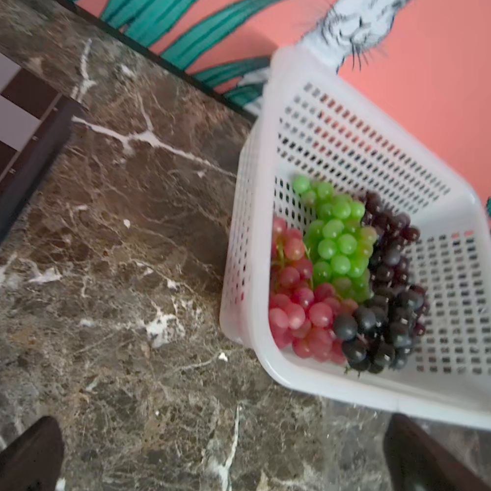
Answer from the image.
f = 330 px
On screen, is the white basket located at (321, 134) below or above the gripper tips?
above

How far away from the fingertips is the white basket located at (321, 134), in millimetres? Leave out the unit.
333

